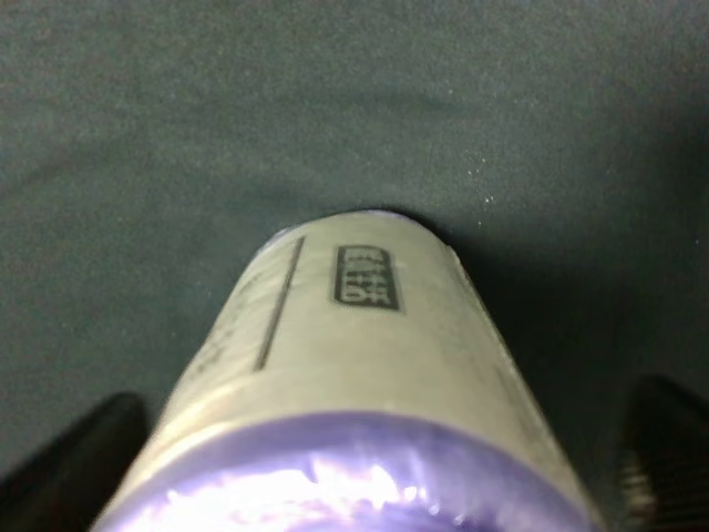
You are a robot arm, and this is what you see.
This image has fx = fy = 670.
Distance of the point at (193, 30) from the lens?
The depth at the point at (193, 30) is 15.9 cm.
depth of the point at (185, 183)
Looking through the camera, the point at (185, 183) is about 16.9 cm away.
Estimate the camera's range to the point at (684, 160).
From the viewpoint of this photo, the point at (684, 160) is 16.9 cm away.
depth from camera for the point at (511, 208)
In camera coordinates, the point at (511, 208) has a depth of 17.2 cm.
Let me know the depth of the point at (134, 319).
In camera coordinates, the point at (134, 319) has a depth of 18.0 cm.
What's the camera's distance to the point at (67, 253)?
The camera sees the point at (67, 253) at a depth of 17.4 cm.
How much distance separates the camera from the point at (69, 423)?
The distance between the camera and the point at (69, 423) comes out to 18.8 cm.
